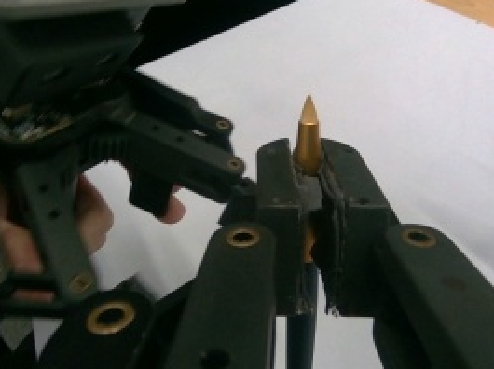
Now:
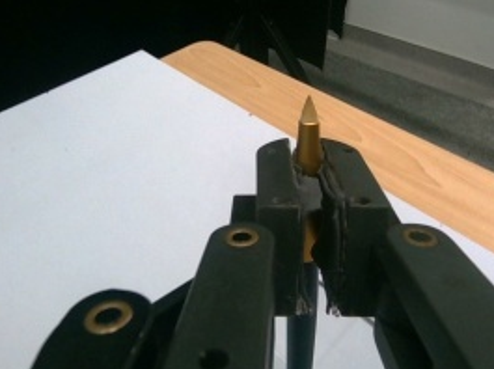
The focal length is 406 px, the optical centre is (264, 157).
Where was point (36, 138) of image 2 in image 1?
[291, 36]
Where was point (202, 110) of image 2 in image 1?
[429, 19]
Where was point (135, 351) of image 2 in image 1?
on the gripper
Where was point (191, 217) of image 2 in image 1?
[439, 92]
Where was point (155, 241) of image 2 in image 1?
[413, 105]
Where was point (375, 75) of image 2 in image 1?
out of view
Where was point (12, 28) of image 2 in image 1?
out of view
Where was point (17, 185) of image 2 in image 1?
[288, 66]
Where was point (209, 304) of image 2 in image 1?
on the gripper
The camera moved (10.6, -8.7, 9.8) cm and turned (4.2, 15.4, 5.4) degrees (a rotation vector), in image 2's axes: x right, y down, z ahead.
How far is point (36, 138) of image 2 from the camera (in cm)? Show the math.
In image 1: (291, 36)
Lens distortion: small
Corrected for the turn = (291, 36) rotated by (-4.2, -15.4, -5.4) degrees = (171, 69)
Disparity in x = 171 - 36 = 135 px
Pixels from centre = 171 - 264 = -93 px
Depth = (focal length * move right - pixels from centre * move ahead) / disparity = (406 * 10.6 - (-93) * 9.8) / 135 = (4303.6 - (-911.4)) / 135 = 5215 / 135 = 38.6 cm
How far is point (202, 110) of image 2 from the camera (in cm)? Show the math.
In image 1: (429, 19)
Lens distortion: small
Corrected for the turn = (429, 19) rotated by (-4.2, -15.4, -5.4) degrees = (299, 50)
Disparity in x = 299 - 202 = 97 px
Pixels from centre = 299 - 264 = 35 px
Depth = (focal length * move right - pixels from centre * move ahead) / disparity = (406 * 10.6 - 35 * 9.8) / 97 = (4303.6 - 343) / 97 = 3960.6 / 97 = 40.8 cm
